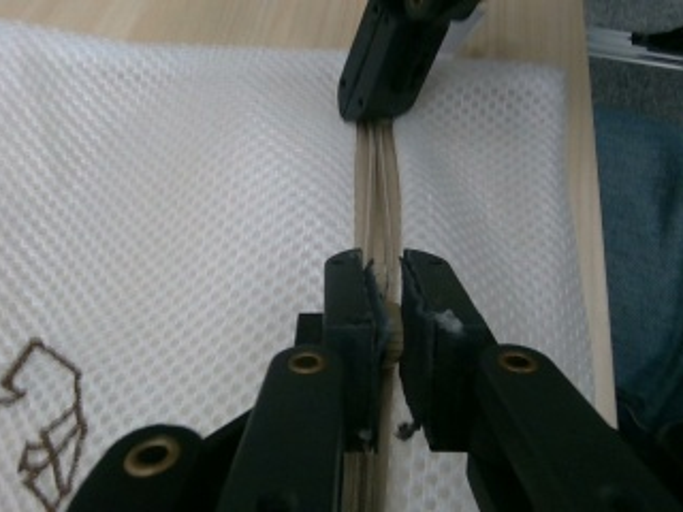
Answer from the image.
[request] Depth-wise, how much farther is the point at (272, 259) than the point at (282, 374)?
[1] 25 mm [2] 82 mm [3] 45 mm [4] 147 mm
[reply] [2]
[request] Range to the point at (225, 163)?
[1] 234 mm [2] 165 mm
[reply] [2]
[request] How much further away from here is the point at (272, 107) than the point at (353, 361)?
[1] 48 mm [2] 99 mm
[reply] [2]
[request] Which is the far one, the point at (137, 129) or the point at (669, 69)?
[1] the point at (137, 129) [2] the point at (669, 69)
[reply] [2]
